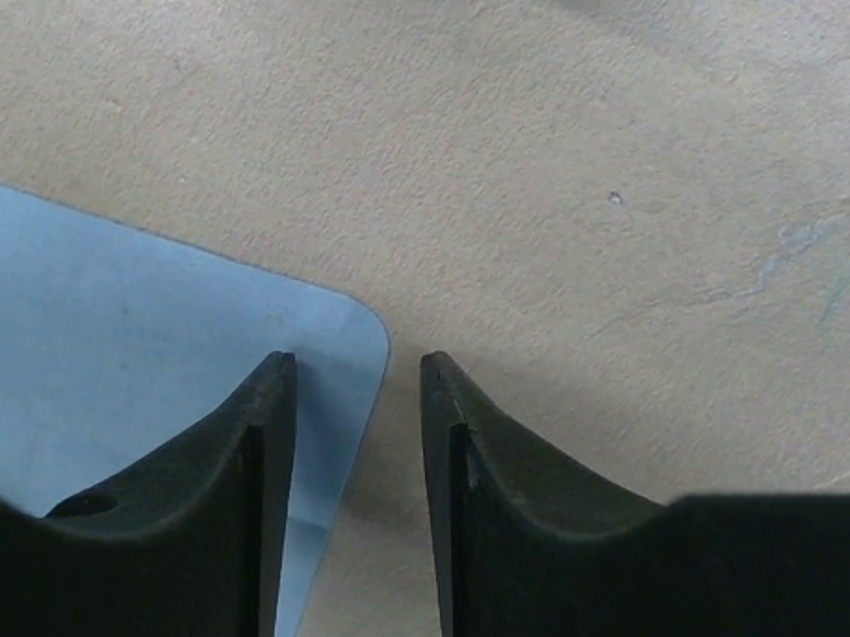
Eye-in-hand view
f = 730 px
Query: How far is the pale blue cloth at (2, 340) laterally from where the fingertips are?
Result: 7.8 centimeters to the left
